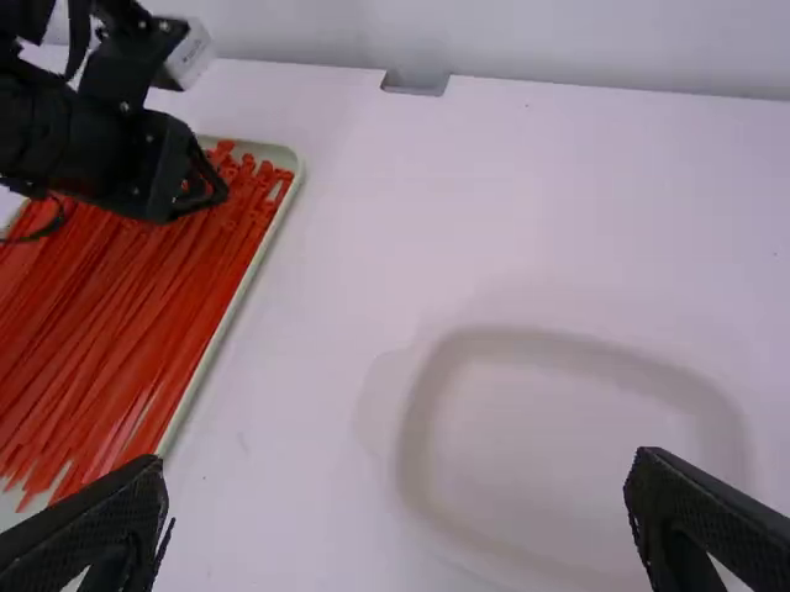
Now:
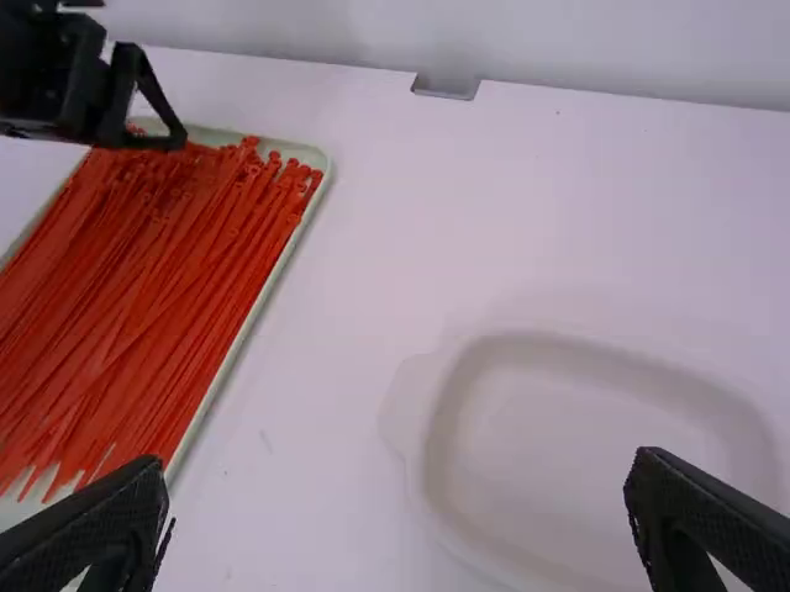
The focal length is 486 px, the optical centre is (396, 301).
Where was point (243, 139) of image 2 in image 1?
[219, 144]
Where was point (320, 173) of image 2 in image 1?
[291, 175]
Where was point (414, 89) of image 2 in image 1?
[383, 86]
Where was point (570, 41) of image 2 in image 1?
[536, 34]
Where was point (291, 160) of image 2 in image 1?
[264, 163]
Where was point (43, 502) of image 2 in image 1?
[18, 511]
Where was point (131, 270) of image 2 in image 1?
[104, 278]
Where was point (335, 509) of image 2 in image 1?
[314, 509]
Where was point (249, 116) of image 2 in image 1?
[220, 119]
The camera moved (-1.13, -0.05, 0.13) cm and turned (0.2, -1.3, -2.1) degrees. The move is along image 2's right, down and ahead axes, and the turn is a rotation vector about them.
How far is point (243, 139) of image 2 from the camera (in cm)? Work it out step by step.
Same point in image 1: (219, 144)
Lens distortion: small
Without the rotation = (219, 144) rotated by (-0.2, 1.3, 2.1) degrees = (237, 141)
Parallax in x = 237 − 243 = -6 px, too small to triangulate
Depth by eye ≈ 45.6 cm
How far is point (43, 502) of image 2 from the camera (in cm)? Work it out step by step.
Same point in image 1: (18, 511)
Lens distortion: small
Without the rotation = (18, 511) rotated by (-0.2, 1.3, 2.1) degrees = (28, 496)
Parallax in x = 28 − 43 = -15 px
Pixels from centre = 28 − 396 = -368 px
Depth = (focal length × move right − pixels from centre × move ahead) ÷ parallax = (486 × (-1.13) − (-368) × 0.13) ÷ (-15) = (-549.18 − (-47.84)) ÷ (-15) = -501.34 ÷ (-15) = 33.4 cm
